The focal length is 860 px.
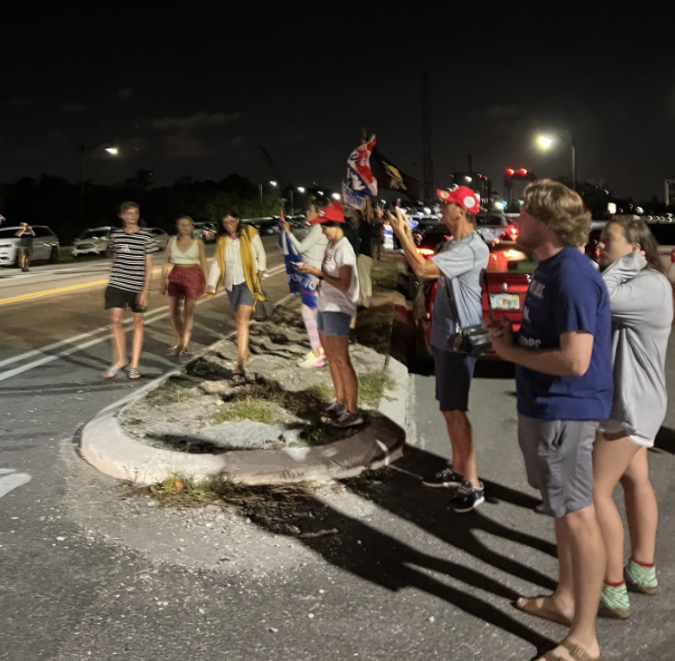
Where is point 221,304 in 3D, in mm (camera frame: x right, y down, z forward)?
(-2350, -519, 17516)

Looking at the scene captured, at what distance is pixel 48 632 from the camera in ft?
12.1

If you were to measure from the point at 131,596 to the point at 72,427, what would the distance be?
335 centimetres

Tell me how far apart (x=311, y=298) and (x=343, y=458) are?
3.78 m

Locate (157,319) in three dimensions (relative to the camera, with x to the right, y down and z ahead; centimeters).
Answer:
(-302, -18, 1448)

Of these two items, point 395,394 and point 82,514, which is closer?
point 82,514

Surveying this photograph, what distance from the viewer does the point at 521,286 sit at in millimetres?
9414

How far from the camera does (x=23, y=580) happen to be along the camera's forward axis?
13.7 ft

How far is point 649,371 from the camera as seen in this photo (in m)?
3.95

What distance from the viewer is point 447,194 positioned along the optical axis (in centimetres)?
531

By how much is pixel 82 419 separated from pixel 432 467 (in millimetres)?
3125

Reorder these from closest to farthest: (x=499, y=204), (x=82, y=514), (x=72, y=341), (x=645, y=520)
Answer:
(x=645, y=520) → (x=82, y=514) → (x=72, y=341) → (x=499, y=204)

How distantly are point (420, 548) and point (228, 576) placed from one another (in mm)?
1077

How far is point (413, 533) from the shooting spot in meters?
4.93

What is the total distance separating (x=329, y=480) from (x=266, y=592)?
5.62ft

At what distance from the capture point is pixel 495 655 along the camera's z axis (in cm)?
356

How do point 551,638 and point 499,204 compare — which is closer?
point 551,638

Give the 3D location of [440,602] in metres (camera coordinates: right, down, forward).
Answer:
(0.48, 1.28, 4.04)

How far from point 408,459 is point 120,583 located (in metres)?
2.79

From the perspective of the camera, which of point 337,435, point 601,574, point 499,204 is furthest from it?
point 499,204

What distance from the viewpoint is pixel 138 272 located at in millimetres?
9180

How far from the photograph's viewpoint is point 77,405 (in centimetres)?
796

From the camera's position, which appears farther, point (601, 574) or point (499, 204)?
point (499, 204)
